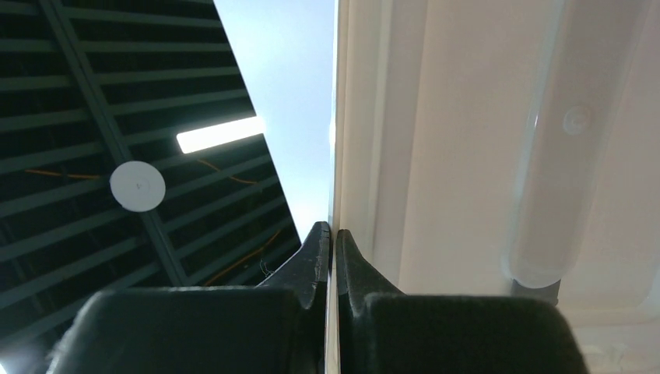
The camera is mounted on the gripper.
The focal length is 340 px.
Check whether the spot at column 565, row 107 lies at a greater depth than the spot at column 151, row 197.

no

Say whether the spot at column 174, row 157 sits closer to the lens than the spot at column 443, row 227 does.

no

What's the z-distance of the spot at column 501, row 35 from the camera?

5.3 inches

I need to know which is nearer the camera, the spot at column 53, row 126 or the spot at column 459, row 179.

the spot at column 459, row 179

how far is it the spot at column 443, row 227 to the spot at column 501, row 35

3.4 inches

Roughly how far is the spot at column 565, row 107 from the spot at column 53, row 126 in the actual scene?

61.9 inches

